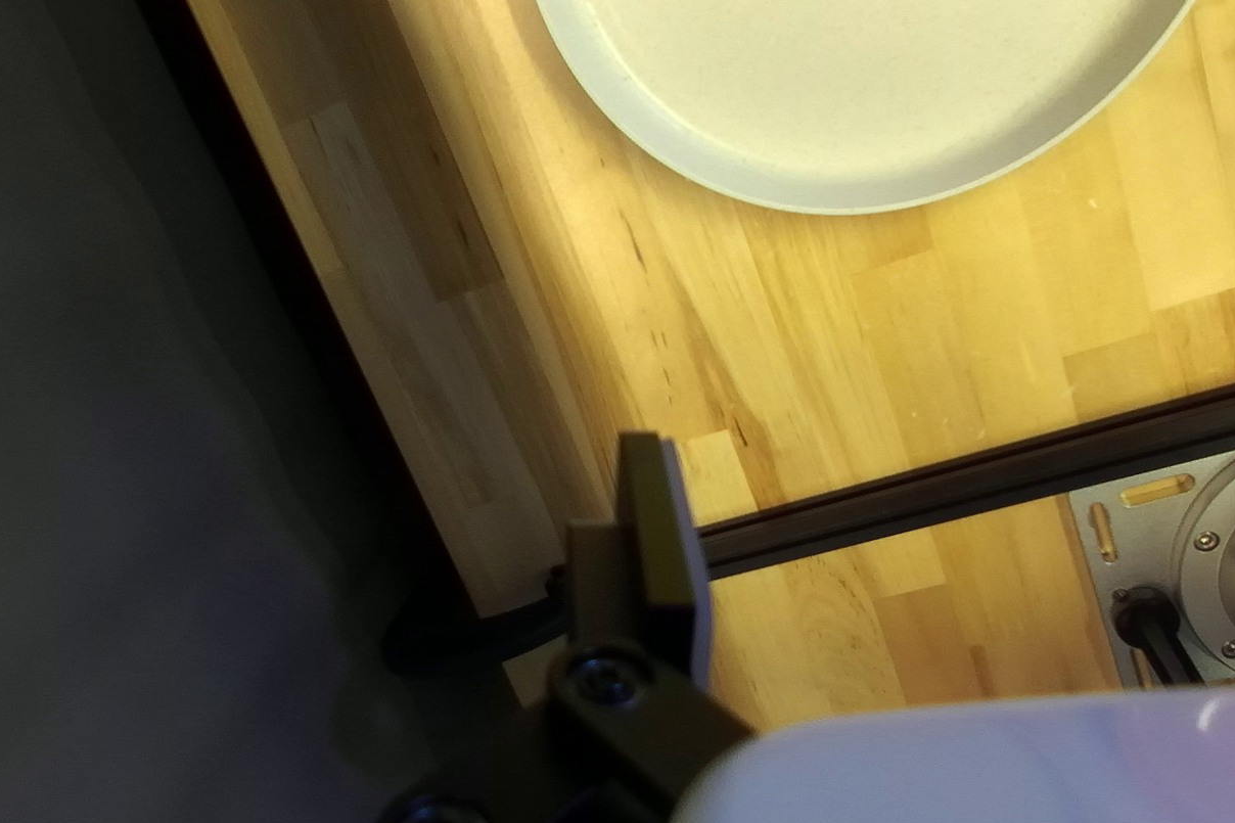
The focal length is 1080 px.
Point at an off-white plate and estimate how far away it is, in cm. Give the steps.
Position in the image: (843, 53)
Opposite edges: (564, 57), (1148, 57)
Size in the image = 1148 − 564 = 584 px
Actual size ≈ 21.4 cm
Depth = focal length × actual size ÷ size in the image = 1080 × 21.4 ÷ 584 = 39.6 cm
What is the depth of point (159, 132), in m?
0.612
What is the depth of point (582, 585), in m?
0.123
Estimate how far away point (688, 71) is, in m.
0.431
